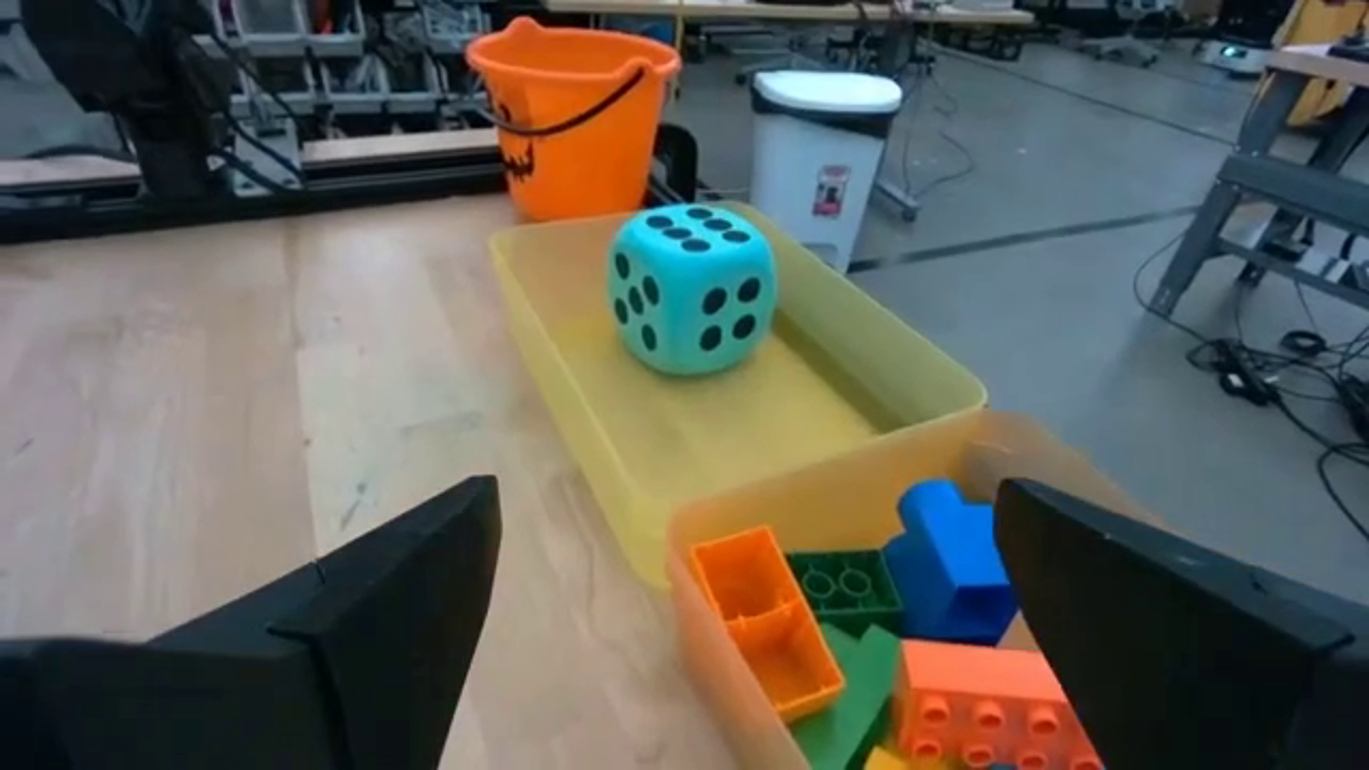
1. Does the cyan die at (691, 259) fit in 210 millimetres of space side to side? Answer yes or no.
yes
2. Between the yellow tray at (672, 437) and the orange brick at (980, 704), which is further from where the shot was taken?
the yellow tray
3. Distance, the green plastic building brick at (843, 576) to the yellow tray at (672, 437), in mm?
132 millimetres
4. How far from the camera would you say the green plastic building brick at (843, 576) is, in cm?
29.4 centimetres
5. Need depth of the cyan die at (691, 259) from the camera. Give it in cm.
38.8 centimetres
